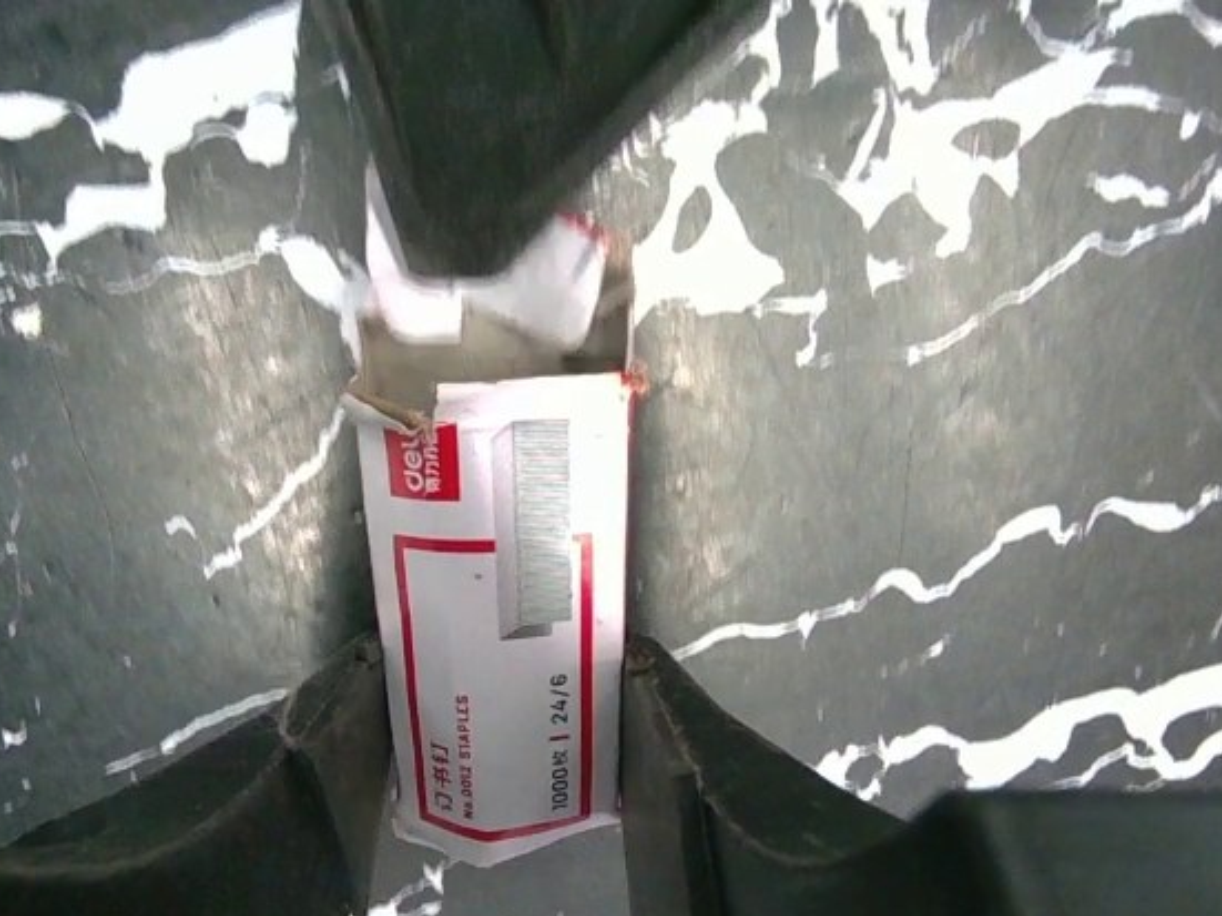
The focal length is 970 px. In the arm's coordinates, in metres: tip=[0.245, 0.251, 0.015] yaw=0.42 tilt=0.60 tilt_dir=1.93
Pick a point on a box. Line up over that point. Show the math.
Box: at (489, 404)
Where the gripper would land: (501, 655)
Error right in the picture ~ -0.001 m
Error up in the picture ~ 0.042 m
Picture right, in the arm's axes = (cos(yaw), sin(yaw)) = (cos(0.42), sin(0.42)) = (0.913, 0.408)
Picture up, in the arm's axes = (-sin(yaw), cos(yaw)) = (-0.408, 0.913)
Move = error right * picture right + error up * picture up = -0.001 * (0.913, 0.408) + 0.042 * (-0.408, 0.913) = (-0.018, 0.038) m
Goal = tip + move = (0.245, 0.251) + (-0.018, 0.038) = (0.227, 0.289) m
Length of the move = sqrt((-0.018)**2 + 0.038**2) = 0.042 m
Lined up already (within 0.02 m)? 0.042 >= 0.02, so no
